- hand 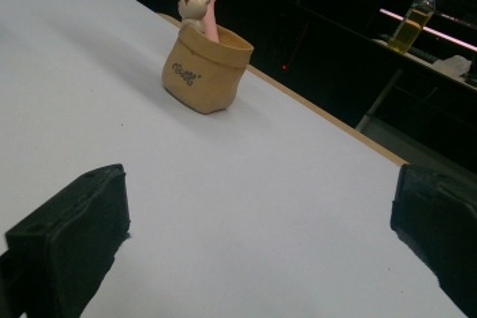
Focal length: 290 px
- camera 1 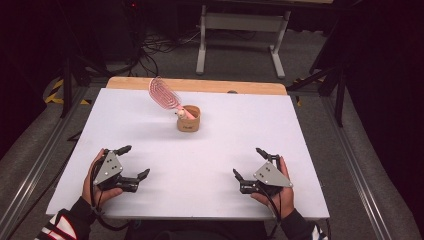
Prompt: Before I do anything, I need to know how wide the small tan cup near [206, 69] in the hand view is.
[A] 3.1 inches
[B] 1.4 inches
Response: [A] 3.1 inches

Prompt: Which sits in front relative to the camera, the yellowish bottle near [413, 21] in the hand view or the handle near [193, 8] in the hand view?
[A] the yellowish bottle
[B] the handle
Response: [B] the handle

